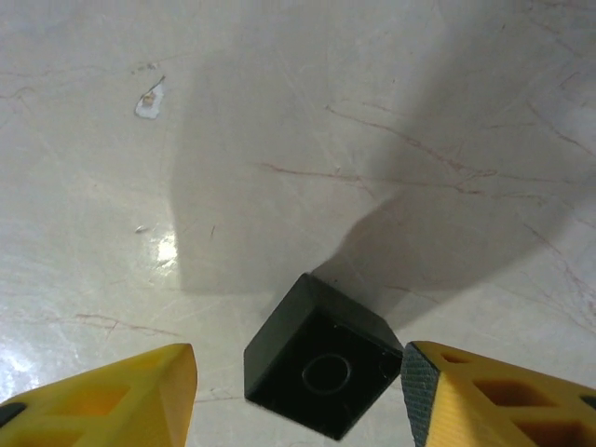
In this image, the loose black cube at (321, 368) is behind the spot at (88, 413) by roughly 0.025 m.
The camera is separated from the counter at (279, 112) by 0.092 m.
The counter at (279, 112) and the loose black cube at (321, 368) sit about 0.067 m from each other.
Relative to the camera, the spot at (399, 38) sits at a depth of 0.086 m.
